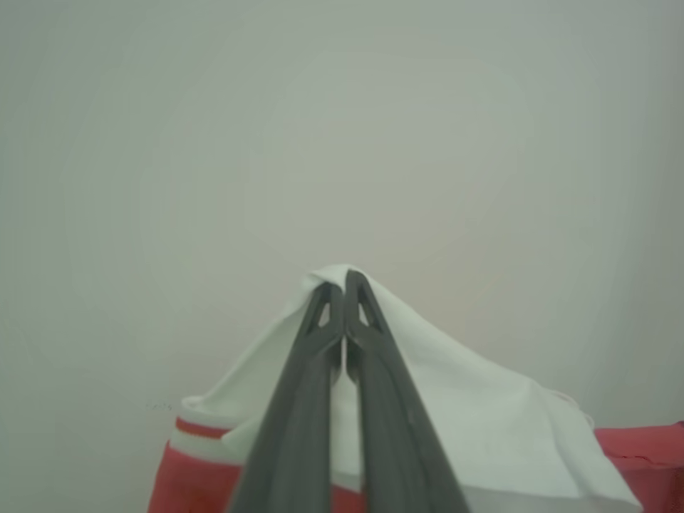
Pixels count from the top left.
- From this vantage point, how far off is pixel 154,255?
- about 0.257 m
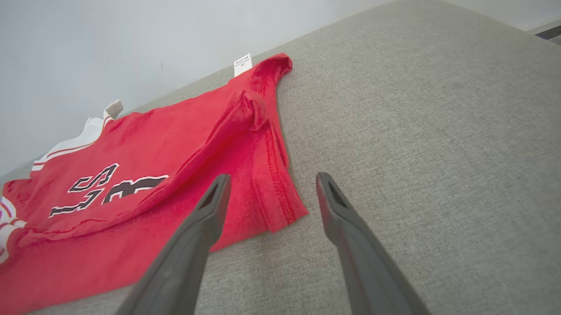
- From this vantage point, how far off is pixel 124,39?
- about 0.432 m
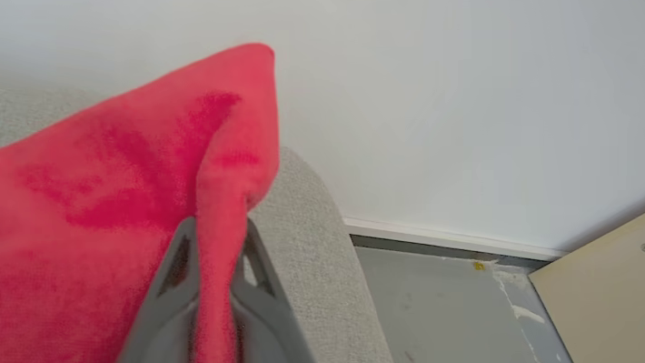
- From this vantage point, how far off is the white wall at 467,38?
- about 0.502 m
